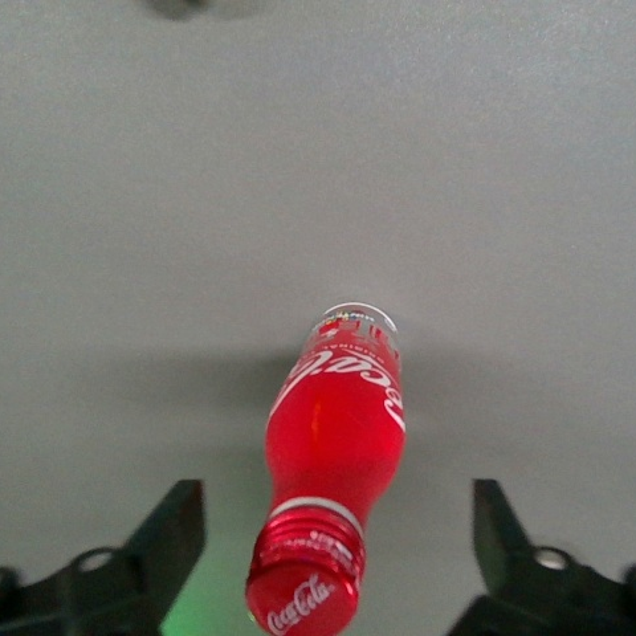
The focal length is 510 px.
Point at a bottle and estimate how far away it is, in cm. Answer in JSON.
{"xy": [335, 429], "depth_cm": 14.9}
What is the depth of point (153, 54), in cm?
25.7
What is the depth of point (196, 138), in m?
0.267
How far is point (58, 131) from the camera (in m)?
0.267
